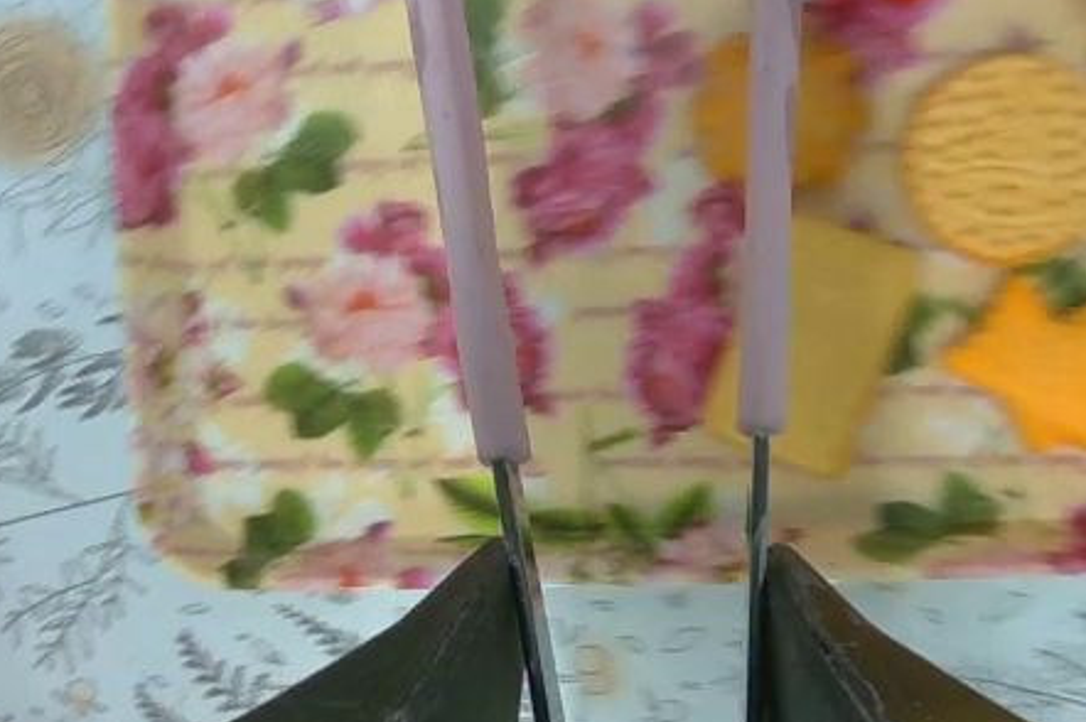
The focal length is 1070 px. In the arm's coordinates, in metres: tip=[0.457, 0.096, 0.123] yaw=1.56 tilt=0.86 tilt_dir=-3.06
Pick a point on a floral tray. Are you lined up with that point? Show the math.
Floral tray: pixel (310, 485)
Going straight down, the gripper lands at: (691, 500)
Offset right in the image: about -0.097 m
Offset up in the image: about 0.003 m
Image right, in the arm's axes = (cos(yaw), sin(yaw)) = (cos(1.56), sin(1.56)) = (0.011, 1.000)
Image up, in the arm's axes = (-sin(yaw), cos(yaw)) = (-1.000, 0.011)
Move = offset right * image right + offset up * image up = -0.097 * (0.011, 1.000) + 0.003 * (-1.000, 0.011) = (-0.004, -0.097) m
New position = tip + move = (0.457, 0.096) + (-0.004, -0.097) = (0.453, -0.001) m
Length of the move = sqrt((-0.004)^2 + (-0.097)^2) = 0.097 m
Lined up (within 0.02 m)? 0.097 >= 0.02, so no
